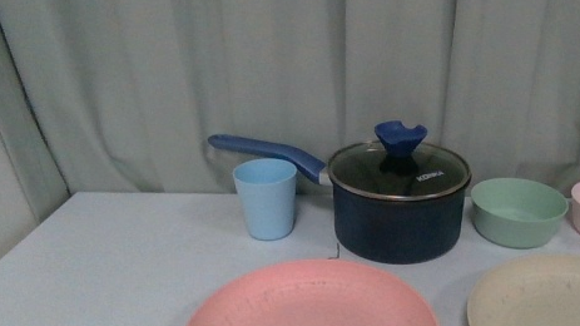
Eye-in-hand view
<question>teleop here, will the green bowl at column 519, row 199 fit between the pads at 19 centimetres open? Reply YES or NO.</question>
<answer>YES</answer>
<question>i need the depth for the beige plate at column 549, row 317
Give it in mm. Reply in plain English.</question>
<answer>The distance between the lens and the beige plate at column 549, row 317 is 489 millimetres.</answer>
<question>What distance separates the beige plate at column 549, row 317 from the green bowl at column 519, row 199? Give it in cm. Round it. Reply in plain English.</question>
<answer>The beige plate at column 549, row 317 and the green bowl at column 519, row 199 sit about 23 centimetres from each other.</answer>
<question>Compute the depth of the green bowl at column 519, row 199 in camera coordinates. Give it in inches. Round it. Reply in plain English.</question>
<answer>The green bowl at column 519, row 199 appears at a camera distance of 26 inches.</answer>
